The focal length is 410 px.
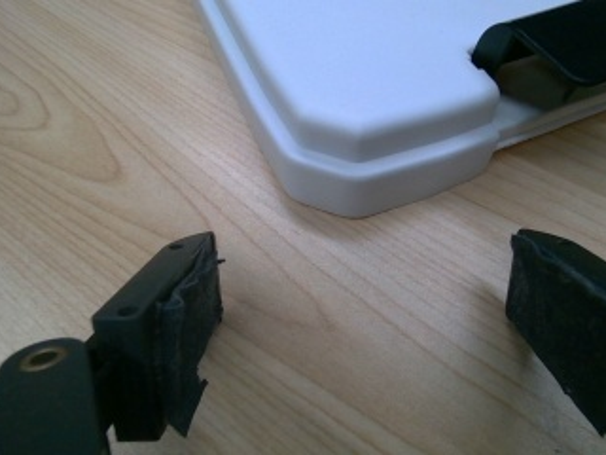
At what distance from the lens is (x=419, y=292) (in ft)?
0.365

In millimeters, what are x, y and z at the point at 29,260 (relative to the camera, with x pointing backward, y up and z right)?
(-120, -9, -77)

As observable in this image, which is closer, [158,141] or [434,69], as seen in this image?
[434,69]

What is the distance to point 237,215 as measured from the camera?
0.125 m

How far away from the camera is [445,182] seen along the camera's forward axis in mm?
124

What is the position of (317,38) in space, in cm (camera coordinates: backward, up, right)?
(-11.7, 5.4, 0.4)

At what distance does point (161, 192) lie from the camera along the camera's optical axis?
130 millimetres

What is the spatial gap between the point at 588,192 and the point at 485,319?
5.8 cm

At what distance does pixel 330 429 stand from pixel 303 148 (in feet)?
0.228

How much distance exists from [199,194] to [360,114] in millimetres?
57

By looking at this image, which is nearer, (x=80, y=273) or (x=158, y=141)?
(x=80, y=273)

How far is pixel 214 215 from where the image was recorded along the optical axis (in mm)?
126

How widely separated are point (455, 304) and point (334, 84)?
67mm

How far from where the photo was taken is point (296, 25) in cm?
12.1

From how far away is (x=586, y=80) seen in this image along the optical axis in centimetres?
8.7

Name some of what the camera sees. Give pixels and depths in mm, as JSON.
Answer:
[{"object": "lid", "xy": [374, 105], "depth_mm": 103}]

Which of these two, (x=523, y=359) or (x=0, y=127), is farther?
(x=0, y=127)

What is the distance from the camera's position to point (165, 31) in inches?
6.66
